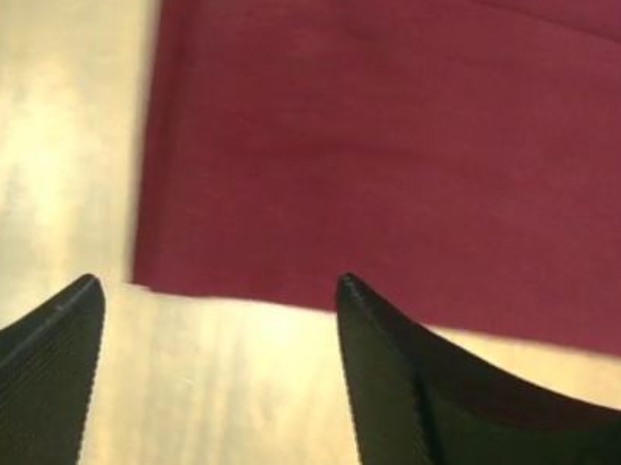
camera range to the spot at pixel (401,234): 8.4 in
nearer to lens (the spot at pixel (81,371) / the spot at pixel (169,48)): the spot at pixel (81,371)
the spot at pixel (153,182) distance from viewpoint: 7.7 in
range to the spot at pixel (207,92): 7.5 in
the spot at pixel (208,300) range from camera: 8.3 in
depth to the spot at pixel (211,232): 7.9 in
